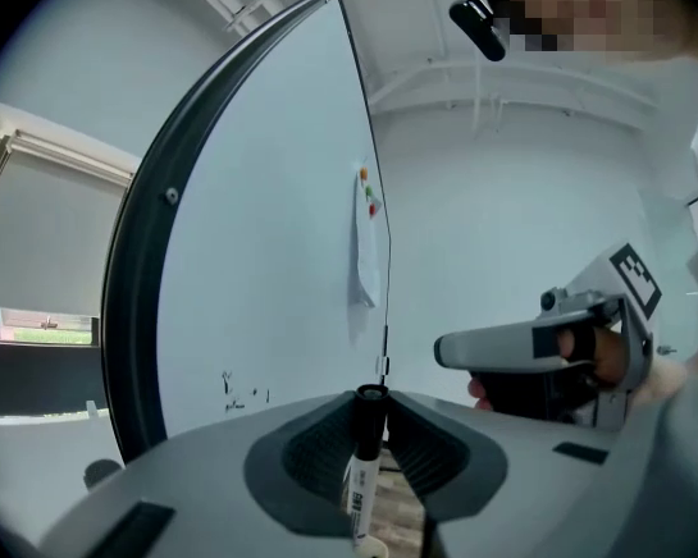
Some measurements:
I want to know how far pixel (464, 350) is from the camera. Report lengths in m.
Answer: 0.10m
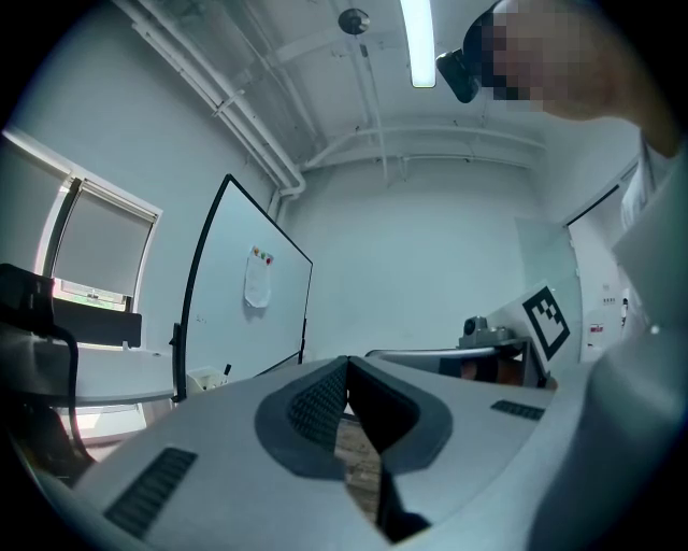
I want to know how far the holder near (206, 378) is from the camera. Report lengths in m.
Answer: 0.41m
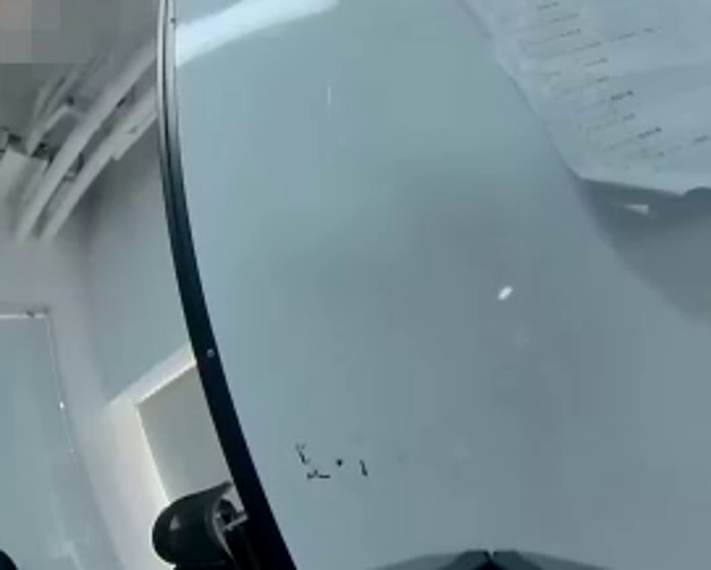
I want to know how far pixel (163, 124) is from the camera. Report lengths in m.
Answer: 0.35m
